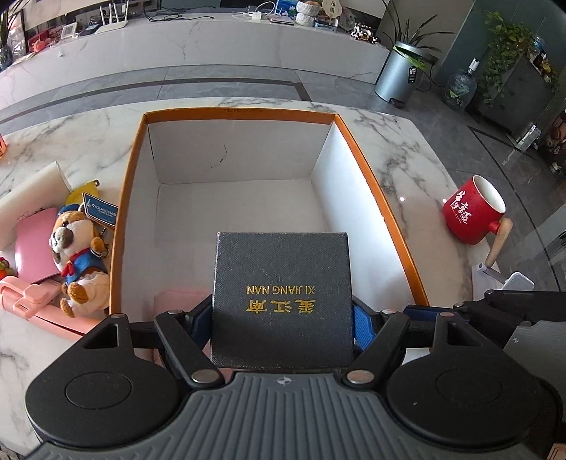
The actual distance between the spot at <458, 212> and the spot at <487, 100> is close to 2390 millimeters.
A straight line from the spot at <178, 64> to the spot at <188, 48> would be 119 millimeters long.
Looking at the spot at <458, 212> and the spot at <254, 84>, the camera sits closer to the spot at <458, 212>.
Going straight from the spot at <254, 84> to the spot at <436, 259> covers 1244 millimeters.
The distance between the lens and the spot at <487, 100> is 1629 millimeters.
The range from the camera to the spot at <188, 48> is 1119 millimeters.
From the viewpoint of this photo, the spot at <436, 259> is 341 millimeters away.
